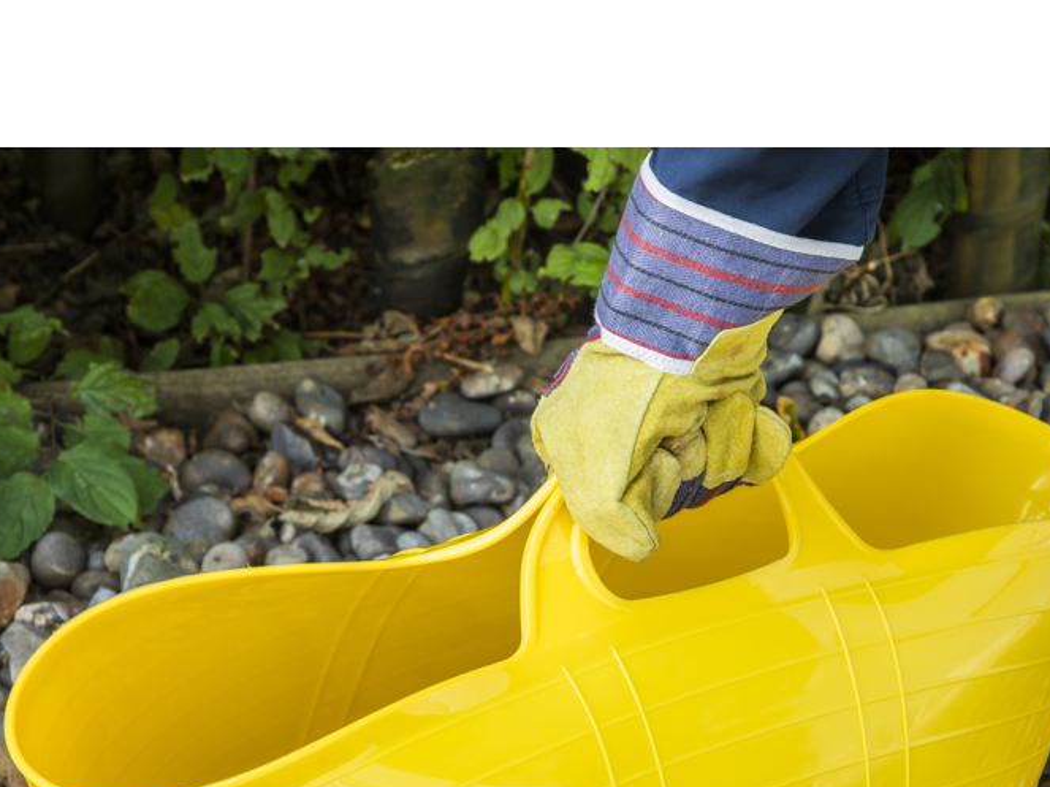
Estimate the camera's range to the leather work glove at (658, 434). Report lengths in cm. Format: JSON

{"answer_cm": 83}

